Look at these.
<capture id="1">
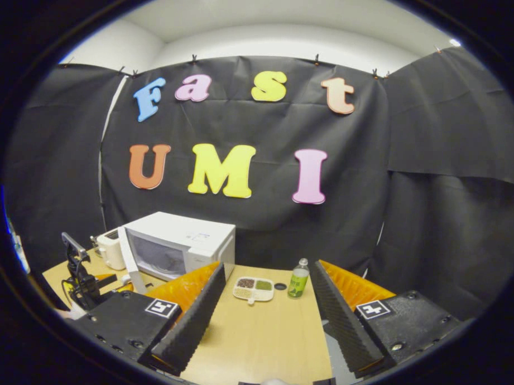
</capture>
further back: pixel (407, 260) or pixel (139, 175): Pixel (139, 175)
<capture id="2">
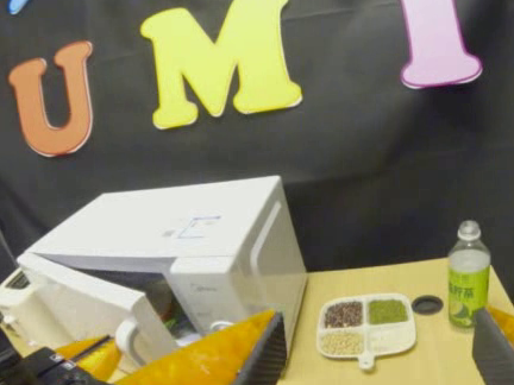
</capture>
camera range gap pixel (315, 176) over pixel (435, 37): 7.5 in
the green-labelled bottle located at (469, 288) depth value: 17.8 in
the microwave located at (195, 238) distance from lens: 20.5 in
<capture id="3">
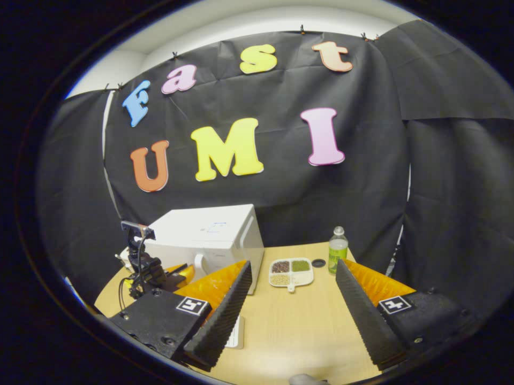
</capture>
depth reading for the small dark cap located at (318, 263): 22.4 in
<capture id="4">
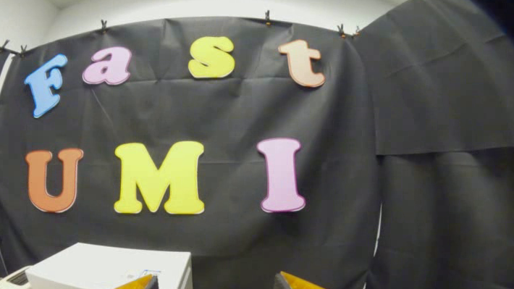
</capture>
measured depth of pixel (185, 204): 32.2 in
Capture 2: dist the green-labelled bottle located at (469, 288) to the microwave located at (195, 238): 15.2 in
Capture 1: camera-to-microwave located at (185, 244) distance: 21.1 in
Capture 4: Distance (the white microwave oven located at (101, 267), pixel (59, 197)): 21.3 in
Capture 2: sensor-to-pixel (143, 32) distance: 32.6 in
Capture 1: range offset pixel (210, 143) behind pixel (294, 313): 18.2 in
